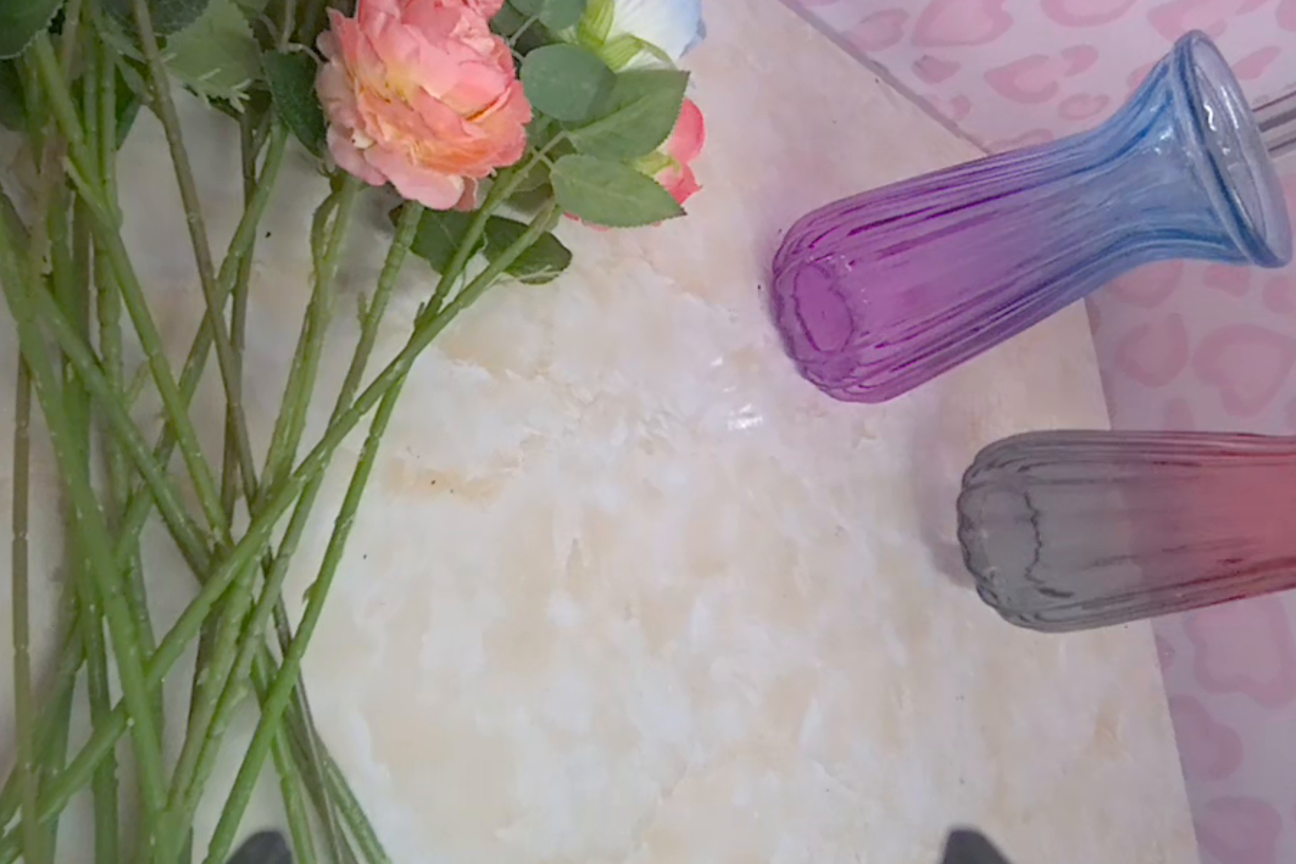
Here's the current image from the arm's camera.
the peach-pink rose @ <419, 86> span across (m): 0.070
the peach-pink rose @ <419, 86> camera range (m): 0.303
